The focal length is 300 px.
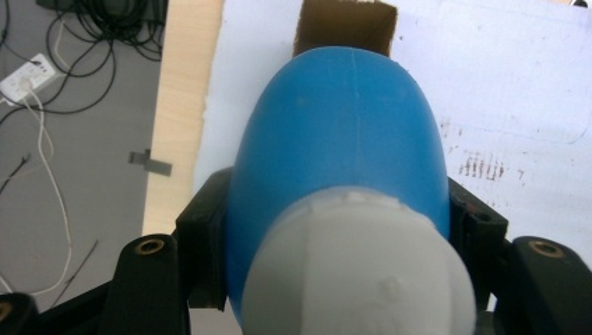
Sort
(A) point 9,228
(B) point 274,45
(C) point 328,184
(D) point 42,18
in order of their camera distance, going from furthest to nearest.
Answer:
(A) point 9,228 > (D) point 42,18 > (B) point 274,45 > (C) point 328,184

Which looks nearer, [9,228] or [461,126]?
[461,126]

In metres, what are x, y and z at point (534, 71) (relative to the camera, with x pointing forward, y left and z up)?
(0.467, -0.370, 0.149)

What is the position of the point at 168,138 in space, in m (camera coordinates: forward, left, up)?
(0.498, 0.211, 0.048)

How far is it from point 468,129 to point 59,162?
4.493 ft

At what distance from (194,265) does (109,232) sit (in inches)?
52.41

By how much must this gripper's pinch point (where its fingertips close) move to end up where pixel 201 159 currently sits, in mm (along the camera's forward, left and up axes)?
(378, 163, 21)

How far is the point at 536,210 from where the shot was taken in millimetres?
496

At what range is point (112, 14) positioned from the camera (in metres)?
1.088

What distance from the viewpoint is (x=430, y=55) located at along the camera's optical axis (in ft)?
1.522

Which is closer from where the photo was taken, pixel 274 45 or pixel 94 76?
pixel 274 45

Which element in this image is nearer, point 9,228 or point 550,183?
point 550,183

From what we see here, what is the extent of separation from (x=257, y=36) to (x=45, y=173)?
1.171 metres

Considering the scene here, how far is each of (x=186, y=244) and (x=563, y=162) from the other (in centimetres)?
61.6

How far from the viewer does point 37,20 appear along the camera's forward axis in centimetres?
109.6

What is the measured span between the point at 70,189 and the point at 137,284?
1.398 meters

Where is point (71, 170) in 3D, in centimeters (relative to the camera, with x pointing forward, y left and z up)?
(116.1, 86.7, -1.2)

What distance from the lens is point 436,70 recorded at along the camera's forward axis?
46.7 cm

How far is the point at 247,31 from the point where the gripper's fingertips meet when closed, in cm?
42.4

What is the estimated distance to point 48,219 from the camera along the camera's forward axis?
1.182 m

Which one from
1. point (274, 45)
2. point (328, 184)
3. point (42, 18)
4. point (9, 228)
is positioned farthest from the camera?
point (9, 228)

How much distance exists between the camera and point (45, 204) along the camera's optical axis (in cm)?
117.6

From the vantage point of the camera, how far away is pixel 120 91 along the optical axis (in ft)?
3.686

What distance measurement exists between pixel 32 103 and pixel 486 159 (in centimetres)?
147.0

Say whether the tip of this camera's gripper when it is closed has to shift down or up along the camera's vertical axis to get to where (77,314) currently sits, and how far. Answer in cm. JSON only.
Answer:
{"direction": "down", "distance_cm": 2.3}

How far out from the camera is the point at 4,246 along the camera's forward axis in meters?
1.197

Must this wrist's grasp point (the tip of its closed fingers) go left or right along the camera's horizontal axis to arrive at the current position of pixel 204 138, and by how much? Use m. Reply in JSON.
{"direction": "left", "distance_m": 0.157}
